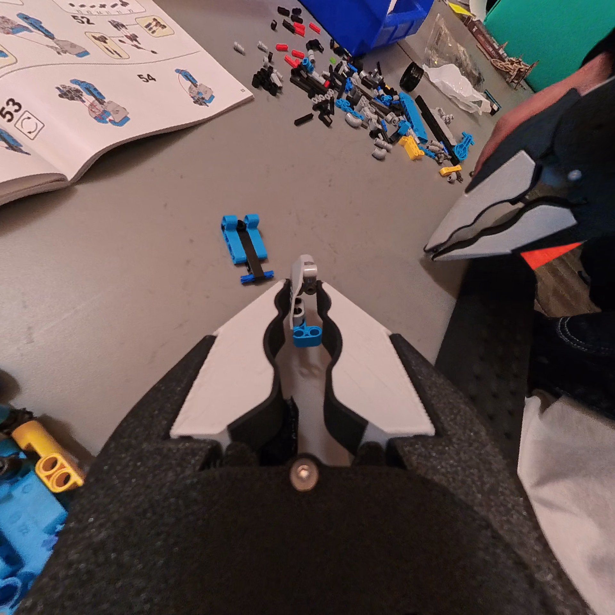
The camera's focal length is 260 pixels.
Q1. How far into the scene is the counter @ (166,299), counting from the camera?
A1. 15.3 cm.

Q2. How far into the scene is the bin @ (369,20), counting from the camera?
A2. 32.6 cm.

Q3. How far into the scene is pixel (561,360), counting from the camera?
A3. 28.2 cm.

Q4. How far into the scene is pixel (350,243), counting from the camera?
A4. 23.9 cm.

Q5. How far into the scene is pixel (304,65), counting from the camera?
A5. 29.4 cm.

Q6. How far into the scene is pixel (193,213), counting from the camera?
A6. 17.9 cm.

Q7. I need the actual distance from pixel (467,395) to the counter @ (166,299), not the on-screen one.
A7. Roughly 23.3 cm in a straight line.

